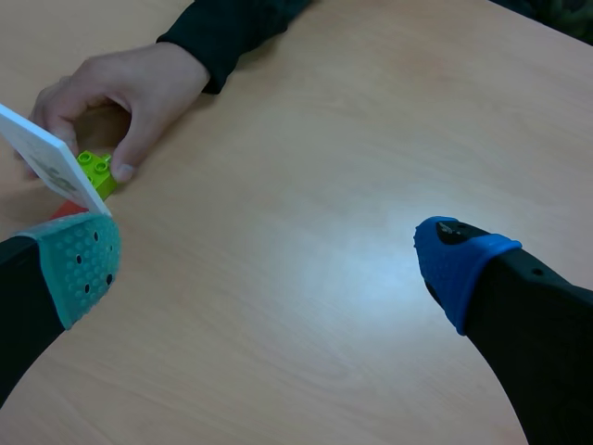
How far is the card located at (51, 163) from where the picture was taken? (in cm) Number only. 23.5
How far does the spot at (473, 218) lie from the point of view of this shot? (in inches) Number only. 13.6
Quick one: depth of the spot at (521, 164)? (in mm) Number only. 383
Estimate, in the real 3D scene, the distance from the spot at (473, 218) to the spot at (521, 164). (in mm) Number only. 97
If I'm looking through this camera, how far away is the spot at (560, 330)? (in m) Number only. 0.064
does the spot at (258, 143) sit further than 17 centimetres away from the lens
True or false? True.
